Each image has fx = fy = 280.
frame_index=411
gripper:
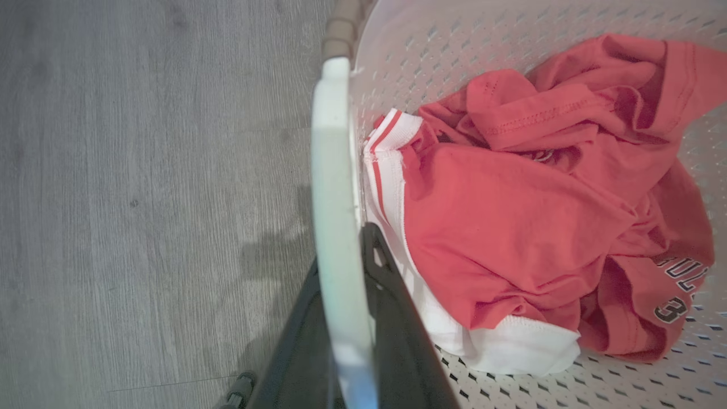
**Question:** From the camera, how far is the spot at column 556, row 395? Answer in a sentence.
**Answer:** The spot at column 556, row 395 lies at roughly 15.3 cm from the camera.

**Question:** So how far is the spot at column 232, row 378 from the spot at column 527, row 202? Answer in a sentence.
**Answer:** The distance of the spot at column 232, row 378 from the spot at column 527, row 202 is about 39.6 cm.

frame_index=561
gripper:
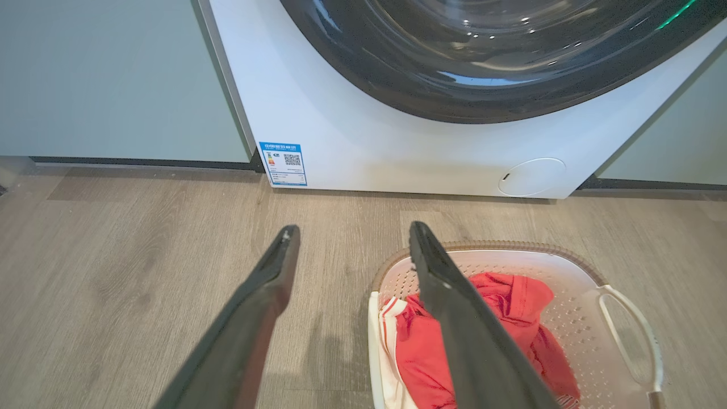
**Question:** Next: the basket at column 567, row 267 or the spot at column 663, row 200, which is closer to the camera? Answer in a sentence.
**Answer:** In the comparison between the basket at column 567, row 267 and the spot at column 663, row 200, the closer to the camera is the basket at column 567, row 267.

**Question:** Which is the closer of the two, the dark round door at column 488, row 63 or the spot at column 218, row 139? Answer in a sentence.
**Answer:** Of the dark round door at column 488, row 63 and the spot at column 218, row 139, the lower depth value goes to the dark round door at column 488, row 63.

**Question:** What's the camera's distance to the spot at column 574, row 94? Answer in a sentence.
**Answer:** The spot at column 574, row 94 has a depth from the camera of 32.1 cm.

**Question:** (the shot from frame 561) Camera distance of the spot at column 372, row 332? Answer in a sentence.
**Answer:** The estimated depth of the spot at column 372, row 332 from the camera is 27.3 cm.

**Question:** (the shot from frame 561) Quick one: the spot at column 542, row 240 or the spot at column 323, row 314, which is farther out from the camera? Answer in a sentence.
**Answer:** Comparing the spot at column 542, row 240 and the spot at column 323, row 314, the more distant object is the spot at column 542, row 240.

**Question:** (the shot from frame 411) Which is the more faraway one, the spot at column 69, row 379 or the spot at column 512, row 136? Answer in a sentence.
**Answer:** When the spot at column 69, row 379 and the spot at column 512, row 136 are compared by camera distance, the farther is the spot at column 69, row 379.

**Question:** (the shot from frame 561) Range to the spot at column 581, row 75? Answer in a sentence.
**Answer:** The spot at column 581, row 75 lies at roughly 30.5 cm from the camera.

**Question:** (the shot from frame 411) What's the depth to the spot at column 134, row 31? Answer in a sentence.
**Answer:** The spot at column 134, row 31 is at a depth of 36.7 cm.

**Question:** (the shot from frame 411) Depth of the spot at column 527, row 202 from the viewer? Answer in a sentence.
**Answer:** From the lens, the spot at column 527, row 202 is about 16.2 cm away.

